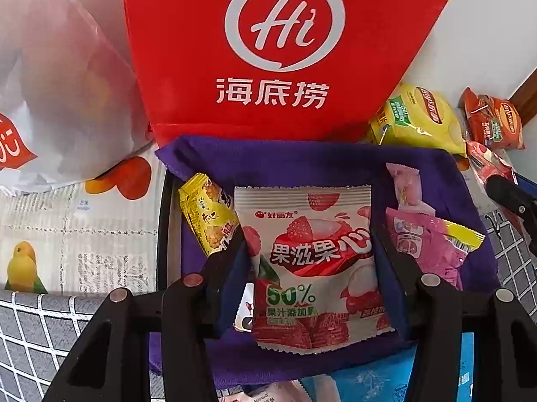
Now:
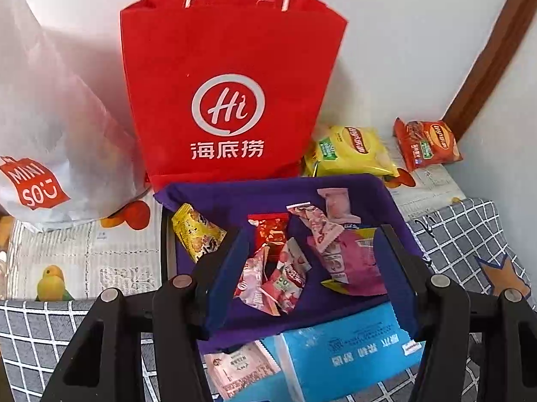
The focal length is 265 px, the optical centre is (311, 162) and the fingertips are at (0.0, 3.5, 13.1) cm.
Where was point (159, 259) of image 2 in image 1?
[155, 246]
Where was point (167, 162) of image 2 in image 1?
[176, 105]
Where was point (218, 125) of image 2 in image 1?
[264, 53]
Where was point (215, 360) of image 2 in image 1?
[231, 401]
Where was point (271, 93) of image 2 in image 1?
[356, 12]
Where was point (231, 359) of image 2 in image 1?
out of view
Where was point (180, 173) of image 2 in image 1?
[197, 122]
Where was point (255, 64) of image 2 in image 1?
out of view
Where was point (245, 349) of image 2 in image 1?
[273, 388]
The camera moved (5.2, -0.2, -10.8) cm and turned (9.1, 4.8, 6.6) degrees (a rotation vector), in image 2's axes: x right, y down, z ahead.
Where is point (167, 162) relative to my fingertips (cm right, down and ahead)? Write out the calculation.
Same point in image 1: (176, 105)
Lens distortion: too large to triangulate
Estimated depth ~ 30.5 cm
Right of the camera ~ -18.6 cm
Down from the camera ~ 0.0 cm
Offset = (right, down, depth) - fingertips = (-18.6, 0.0, 30.5) - (0.0, 3.5, 13.1) = (-18.6, -3.5, 17.4) cm
Would closing now pinch that exact spot? no
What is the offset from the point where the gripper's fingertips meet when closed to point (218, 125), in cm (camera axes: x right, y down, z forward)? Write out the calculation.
Same point in image 1: (264, 53)
Lens distortion: too large to triangulate
Estimated depth ~ 29.6 cm
Right of the camera ~ -10.9 cm
Down from the camera ~ -4.3 cm
Offset = (right, down, depth) - fingertips = (-10.9, -4.3, 29.6) - (0.0, 3.5, 13.1) = (-10.9, -7.8, 16.5) cm
Would closing now pinch that exact spot? no
